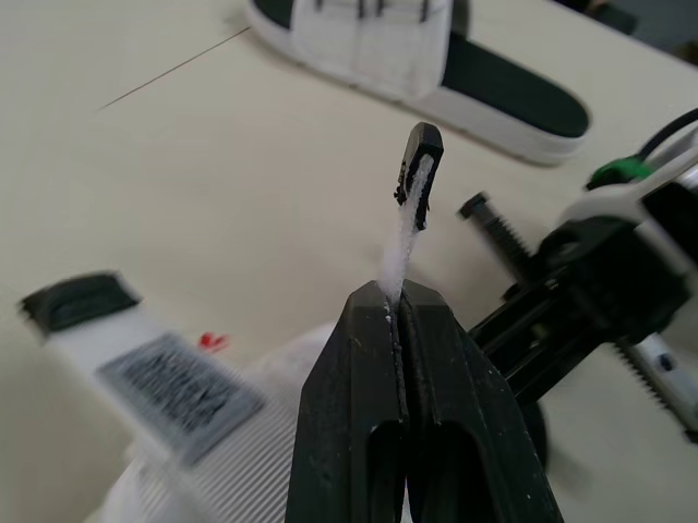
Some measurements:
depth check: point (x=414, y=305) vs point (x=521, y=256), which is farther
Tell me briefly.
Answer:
Between point (x=414, y=305) and point (x=521, y=256), the one lying at greater depth is point (x=521, y=256).
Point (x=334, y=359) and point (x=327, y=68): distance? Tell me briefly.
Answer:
The vector from point (x=334, y=359) to point (x=327, y=68) has a length of 10.8 inches.
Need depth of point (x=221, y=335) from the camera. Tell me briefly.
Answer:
In camera coordinates, point (x=221, y=335) has a depth of 6.9 inches.
